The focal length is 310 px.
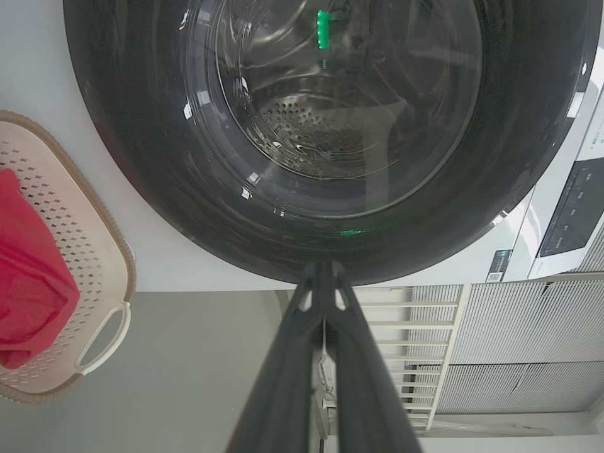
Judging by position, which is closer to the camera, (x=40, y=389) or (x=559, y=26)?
(x=559, y=26)

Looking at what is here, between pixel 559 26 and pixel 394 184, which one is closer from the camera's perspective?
pixel 559 26

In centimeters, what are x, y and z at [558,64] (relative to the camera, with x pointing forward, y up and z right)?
(24.2, 14.1, 22.3)

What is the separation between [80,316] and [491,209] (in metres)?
0.57

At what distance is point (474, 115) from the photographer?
1.015ft

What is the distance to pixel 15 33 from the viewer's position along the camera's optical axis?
0.32 metres

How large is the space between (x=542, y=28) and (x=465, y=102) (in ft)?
0.29

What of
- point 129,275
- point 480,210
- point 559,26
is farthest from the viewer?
point 129,275

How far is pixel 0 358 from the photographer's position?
0.37 meters

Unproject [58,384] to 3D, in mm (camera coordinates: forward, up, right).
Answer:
(372, -186, -287)

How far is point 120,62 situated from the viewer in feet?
0.97

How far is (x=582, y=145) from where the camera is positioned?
0.33 m

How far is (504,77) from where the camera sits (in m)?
0.28

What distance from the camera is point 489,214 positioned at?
0.34 metres

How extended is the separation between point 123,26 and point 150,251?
0.32m

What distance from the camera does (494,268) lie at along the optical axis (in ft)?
1.47

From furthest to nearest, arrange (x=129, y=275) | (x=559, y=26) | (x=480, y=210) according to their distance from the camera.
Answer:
(x=129, y=275) > (x=480, y=210) > (x=559, y=26)

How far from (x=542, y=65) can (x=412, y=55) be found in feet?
0.40

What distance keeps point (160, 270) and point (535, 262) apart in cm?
59.3

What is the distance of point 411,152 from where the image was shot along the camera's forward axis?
361mm

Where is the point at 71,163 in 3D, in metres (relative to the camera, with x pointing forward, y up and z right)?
(0.399, 0.079, -0.292)

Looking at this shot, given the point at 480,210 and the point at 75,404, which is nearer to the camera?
the point at 480,210

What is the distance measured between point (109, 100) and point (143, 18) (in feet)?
0.30
